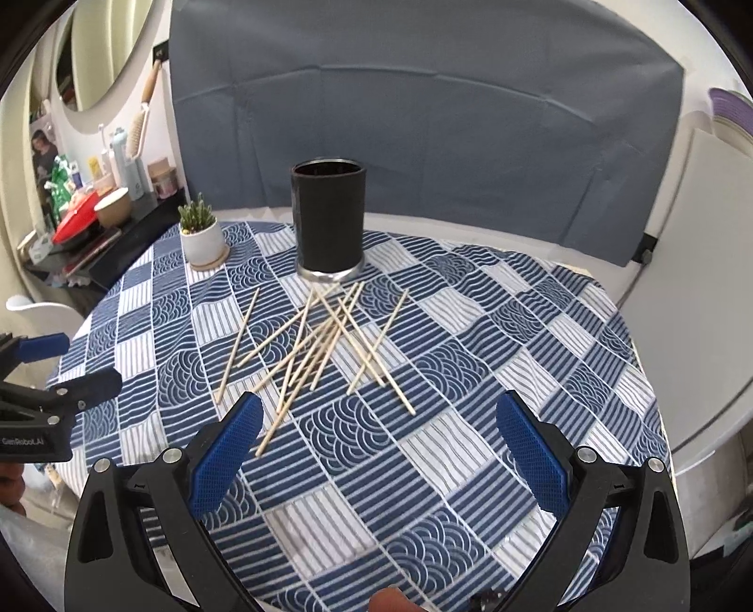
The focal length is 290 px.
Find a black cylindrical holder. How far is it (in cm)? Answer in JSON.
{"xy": [328, 188], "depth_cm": 33.9}
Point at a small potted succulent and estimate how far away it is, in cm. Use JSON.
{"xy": [202, 238], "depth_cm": 40.6}
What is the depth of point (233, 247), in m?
0.50
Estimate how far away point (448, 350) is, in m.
0.35
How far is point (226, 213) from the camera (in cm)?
63.1
